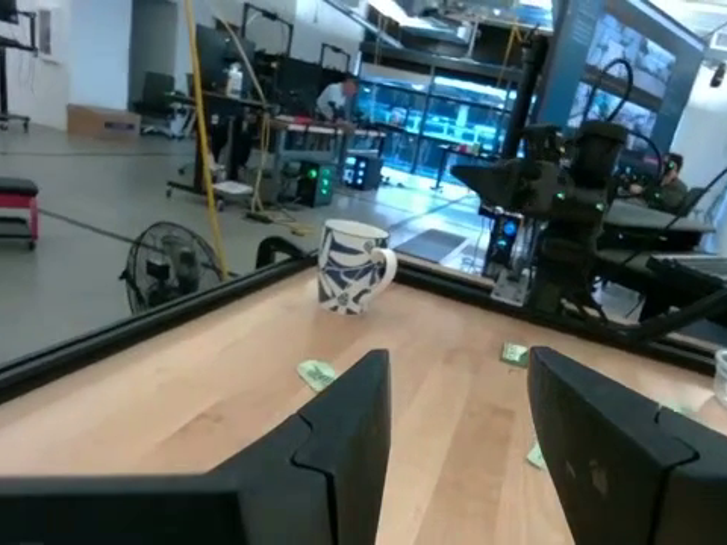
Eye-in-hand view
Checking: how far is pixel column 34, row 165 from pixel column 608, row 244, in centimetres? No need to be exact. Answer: about 487 cm
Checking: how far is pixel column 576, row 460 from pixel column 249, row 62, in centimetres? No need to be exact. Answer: about 435 cm
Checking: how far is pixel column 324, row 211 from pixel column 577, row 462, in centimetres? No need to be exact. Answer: about 428 cm
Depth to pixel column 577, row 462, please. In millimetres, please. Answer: about 78 mm
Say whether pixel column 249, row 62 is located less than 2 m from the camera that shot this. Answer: no
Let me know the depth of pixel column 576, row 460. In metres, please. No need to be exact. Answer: about 0.08 m
